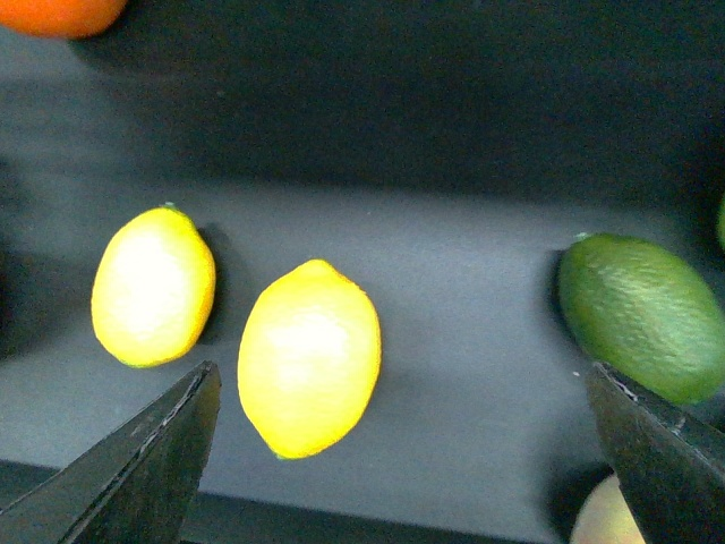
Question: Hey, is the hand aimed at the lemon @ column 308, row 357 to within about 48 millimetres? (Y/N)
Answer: N.

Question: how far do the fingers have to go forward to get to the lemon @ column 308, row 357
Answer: Approx. 75 millimetres.

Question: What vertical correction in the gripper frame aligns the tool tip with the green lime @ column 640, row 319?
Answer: 39 millimetres down.

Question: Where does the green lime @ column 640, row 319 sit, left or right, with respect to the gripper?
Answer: Right.

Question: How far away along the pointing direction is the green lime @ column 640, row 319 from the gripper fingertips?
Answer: Approx. 77 millimetres.

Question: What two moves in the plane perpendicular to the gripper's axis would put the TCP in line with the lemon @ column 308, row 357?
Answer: 31 millimetres left / 57 millimetres down.

